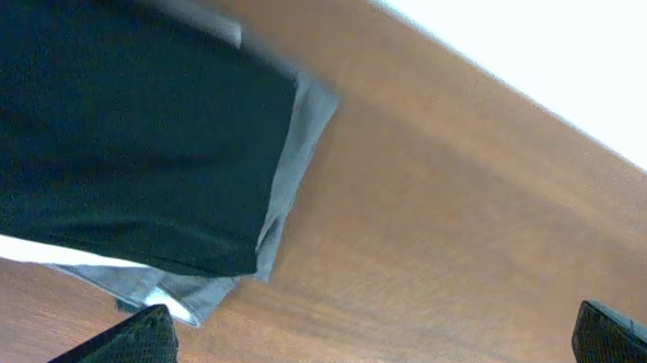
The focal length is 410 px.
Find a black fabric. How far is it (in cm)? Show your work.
Pixel: (130, 114)
Edge pixels: (85, 250), (140, 11)
Span in pixels = √((140 - 85)² + (250 - 11)²) = 245 px
True span ≈ 18.9 cm
Distance from the camera = focal length × true span / span in pixels = 410 × 18.9 / 245 = 31.6 cm
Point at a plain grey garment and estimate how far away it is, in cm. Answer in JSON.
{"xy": [141, 286], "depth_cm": 34.3}
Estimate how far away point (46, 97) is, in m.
0.285
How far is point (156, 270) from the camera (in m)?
0.349
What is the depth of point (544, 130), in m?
0.625
